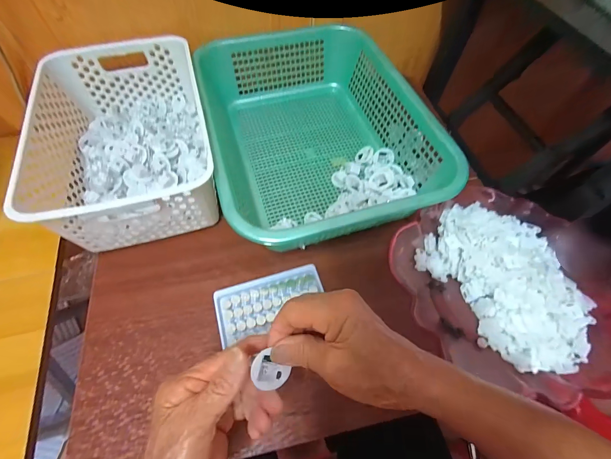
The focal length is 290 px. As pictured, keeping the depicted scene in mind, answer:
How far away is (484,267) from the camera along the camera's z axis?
1.193 feet

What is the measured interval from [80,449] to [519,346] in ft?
1.551

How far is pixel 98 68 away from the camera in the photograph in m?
0.461

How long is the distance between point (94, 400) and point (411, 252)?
1.309 feet

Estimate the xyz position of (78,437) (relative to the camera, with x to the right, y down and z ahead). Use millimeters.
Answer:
(-230, 210, 297)

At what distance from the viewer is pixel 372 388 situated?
7.37 inches

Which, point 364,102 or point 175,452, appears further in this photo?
point 364,102

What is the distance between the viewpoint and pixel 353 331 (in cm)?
19.0

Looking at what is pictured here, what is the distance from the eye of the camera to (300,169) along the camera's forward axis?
47.7cm

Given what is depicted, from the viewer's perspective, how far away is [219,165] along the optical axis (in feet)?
1.127

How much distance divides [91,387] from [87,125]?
0.394 metres

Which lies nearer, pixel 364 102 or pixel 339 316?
pixel 339 316

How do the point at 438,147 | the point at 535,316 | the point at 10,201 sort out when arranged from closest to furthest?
the point at 10,201 < the point at 535,316 < the point at 438,147

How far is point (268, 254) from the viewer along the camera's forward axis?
0.404 metres

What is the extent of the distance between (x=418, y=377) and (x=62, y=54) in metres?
0.608

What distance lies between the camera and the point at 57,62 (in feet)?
1.425

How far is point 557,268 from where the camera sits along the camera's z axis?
0.363 meters

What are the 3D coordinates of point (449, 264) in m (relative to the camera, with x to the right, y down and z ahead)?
(0.187, 0.045, 0.381)

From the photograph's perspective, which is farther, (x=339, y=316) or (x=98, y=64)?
(x=98, y=64)

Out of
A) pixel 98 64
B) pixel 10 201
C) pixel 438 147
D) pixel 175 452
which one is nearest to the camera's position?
pixel 175 452

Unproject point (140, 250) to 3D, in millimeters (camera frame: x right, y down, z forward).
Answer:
(-222, 28, 393)

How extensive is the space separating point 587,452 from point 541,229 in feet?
0.859

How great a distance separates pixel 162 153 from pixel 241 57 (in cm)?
21.8
